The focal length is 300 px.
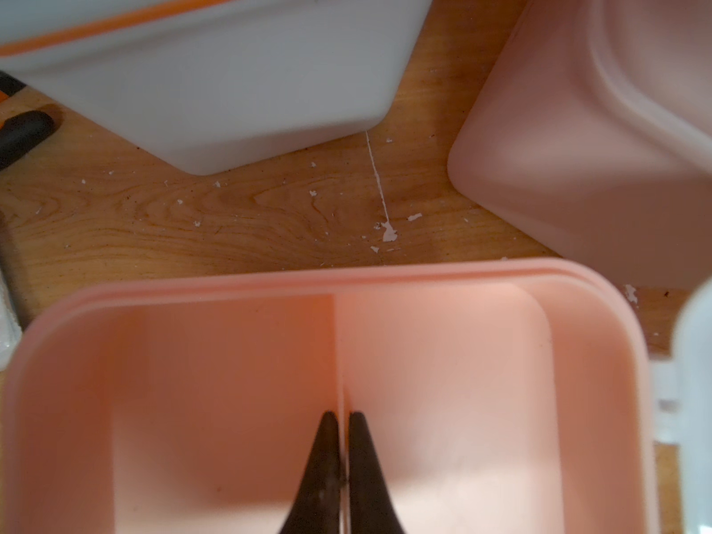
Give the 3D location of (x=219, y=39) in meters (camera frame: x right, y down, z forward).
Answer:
(-0.040, -0.062, 0.084)

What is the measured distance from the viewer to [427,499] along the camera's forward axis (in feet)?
0.345

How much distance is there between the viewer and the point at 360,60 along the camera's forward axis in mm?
118

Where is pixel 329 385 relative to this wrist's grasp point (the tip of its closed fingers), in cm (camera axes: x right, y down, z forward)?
(-0.6, -1.0, 0.7)

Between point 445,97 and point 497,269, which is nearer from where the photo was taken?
point 497,269

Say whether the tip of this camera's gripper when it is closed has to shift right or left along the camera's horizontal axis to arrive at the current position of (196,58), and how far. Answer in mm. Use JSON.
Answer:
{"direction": "left", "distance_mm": 46}

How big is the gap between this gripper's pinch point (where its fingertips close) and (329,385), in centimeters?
1.4

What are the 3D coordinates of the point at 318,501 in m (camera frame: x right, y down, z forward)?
(-0.008, 0.046, 0.063)

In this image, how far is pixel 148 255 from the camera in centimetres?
19.3

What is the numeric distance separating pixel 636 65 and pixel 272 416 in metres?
0.141

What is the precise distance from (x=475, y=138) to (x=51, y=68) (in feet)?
0.557

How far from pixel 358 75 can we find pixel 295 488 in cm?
15.1

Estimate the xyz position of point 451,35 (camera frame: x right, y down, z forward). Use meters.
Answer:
(0.067, -0.153, 0.208)

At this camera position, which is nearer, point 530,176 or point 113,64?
point 113,64

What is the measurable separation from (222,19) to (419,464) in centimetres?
14.1

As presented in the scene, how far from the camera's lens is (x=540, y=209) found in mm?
160

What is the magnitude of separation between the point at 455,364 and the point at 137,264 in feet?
0.661

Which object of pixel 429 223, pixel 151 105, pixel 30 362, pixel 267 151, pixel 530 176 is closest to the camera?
pixel 30 362

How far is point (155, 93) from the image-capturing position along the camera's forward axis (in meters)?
0.098

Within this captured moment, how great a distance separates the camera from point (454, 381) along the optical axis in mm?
107

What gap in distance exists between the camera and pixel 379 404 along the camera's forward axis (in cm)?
10.5

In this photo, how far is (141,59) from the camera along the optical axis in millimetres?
82

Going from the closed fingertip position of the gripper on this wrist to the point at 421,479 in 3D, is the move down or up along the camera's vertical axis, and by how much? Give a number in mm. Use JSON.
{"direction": "down", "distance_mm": 20}

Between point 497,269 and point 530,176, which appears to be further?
point 530,176

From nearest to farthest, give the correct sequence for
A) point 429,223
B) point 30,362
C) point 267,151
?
1. point 30,362
2. point 267,151
3. point 429,223

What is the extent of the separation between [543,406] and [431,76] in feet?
0.648

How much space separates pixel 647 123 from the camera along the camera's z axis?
0.277 ft
